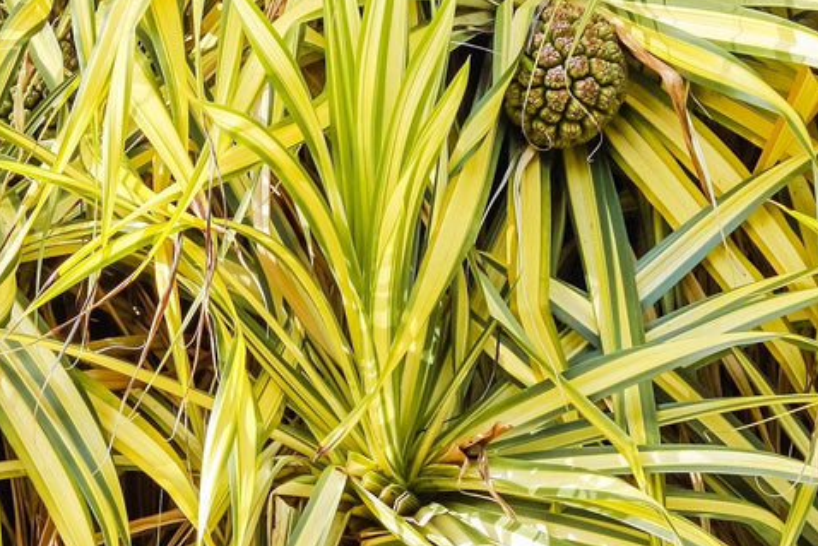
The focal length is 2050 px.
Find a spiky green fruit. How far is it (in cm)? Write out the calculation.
Position in the image: (567, 76)
Endpoints: (551, 149), (580, 5)
Size in pixels = √((580 - 551)² + (149 - 5)²) = 147 px
Physical size ≈ 18.0 cm
Depth = focal length · physical size / size in pixels = 2050 · 18.0 / 147 = 251.0 cm
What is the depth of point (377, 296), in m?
2.227
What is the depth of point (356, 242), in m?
2.220
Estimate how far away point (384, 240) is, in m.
2.199
